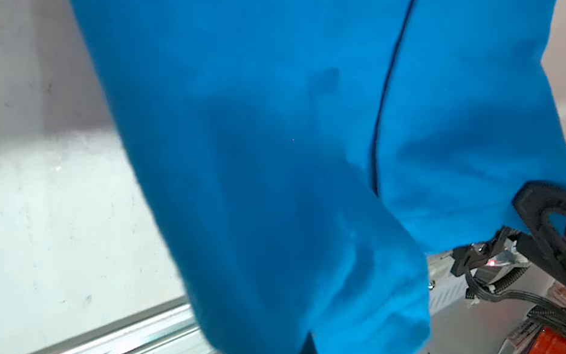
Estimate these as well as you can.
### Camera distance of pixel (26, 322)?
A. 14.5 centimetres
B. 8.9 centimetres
A

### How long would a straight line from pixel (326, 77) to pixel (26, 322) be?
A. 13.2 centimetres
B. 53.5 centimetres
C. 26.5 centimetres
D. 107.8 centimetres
A

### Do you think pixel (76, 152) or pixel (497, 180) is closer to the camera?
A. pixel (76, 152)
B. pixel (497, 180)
A

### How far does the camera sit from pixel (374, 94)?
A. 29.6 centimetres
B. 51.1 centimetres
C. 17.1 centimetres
C

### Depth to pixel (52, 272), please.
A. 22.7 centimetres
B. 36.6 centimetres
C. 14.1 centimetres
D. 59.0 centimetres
C

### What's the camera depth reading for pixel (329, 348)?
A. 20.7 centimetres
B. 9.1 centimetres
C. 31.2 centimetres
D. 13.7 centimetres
D

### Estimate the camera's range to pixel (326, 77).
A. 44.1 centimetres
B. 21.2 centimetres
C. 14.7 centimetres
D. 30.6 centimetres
C

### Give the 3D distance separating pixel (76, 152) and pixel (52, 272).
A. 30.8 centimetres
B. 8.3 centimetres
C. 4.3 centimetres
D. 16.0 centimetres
C

